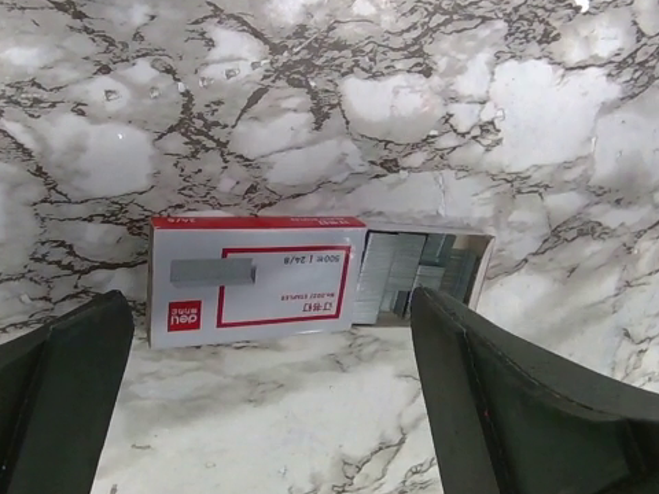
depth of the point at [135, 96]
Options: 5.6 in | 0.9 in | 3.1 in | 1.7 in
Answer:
5.6 in
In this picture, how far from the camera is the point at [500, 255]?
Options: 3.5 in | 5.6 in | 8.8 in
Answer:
8.8 in
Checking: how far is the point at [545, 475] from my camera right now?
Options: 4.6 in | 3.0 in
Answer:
3.0 in
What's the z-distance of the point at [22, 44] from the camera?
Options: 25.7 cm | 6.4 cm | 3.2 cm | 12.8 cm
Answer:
12.8 cm
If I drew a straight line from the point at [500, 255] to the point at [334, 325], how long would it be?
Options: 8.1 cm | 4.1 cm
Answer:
8.1 cm
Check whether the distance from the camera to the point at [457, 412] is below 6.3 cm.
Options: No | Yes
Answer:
No
